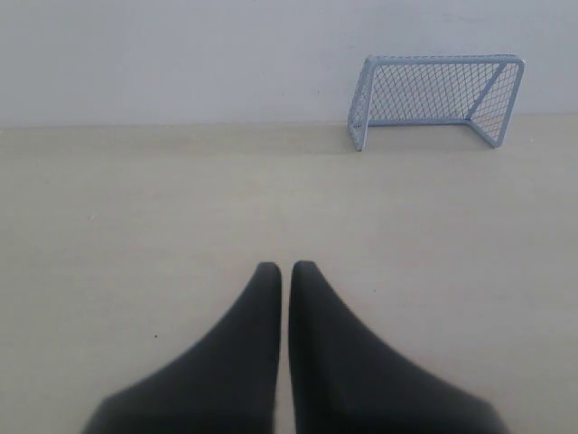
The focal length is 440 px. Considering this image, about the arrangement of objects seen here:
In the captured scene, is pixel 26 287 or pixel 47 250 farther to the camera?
pixel 47 250

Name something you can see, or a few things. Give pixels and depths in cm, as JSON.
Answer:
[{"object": "goal", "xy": [436, 98], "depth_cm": 67.0}]

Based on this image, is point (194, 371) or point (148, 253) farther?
point (148, 253)

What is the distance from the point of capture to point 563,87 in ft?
2.305

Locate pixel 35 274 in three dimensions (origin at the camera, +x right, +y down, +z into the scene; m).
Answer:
(-0.222, 0.068, 0.397)

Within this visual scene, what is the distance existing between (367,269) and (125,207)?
268 millimetres

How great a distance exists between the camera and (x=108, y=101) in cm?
64.7

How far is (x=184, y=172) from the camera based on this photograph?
55.8 cm

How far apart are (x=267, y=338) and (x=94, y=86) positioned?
64.3 centimetres

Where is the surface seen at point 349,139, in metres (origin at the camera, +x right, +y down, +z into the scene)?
(0.091, -0.083, 0.644)

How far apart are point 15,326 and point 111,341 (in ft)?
0.258

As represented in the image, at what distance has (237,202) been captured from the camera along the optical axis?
500 millimetres

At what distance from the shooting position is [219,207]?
1.611ft

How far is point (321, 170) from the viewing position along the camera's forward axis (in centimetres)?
56.5

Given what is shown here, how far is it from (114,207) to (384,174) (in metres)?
0.321

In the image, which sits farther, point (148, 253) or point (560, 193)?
point (560, 193)

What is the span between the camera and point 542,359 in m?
0.328

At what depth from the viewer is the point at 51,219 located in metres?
0.467
